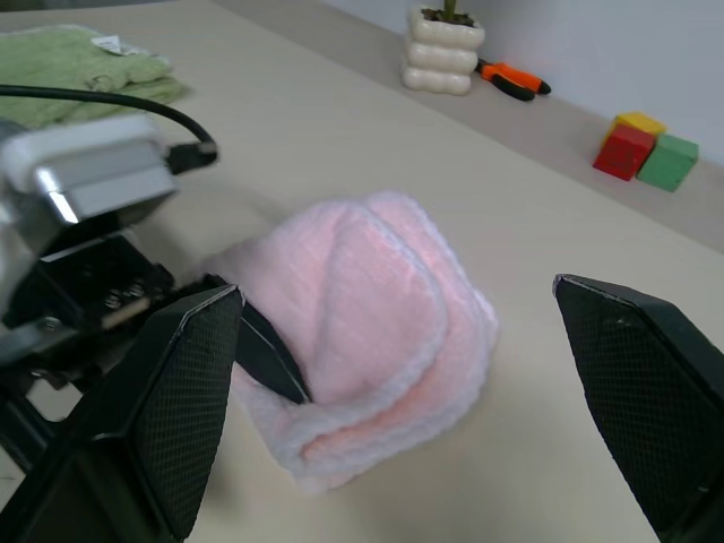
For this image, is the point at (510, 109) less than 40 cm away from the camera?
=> Nope
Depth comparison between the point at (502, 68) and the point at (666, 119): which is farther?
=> The point at (502, 68)
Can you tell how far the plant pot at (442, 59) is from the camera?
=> Roughly 53 cm
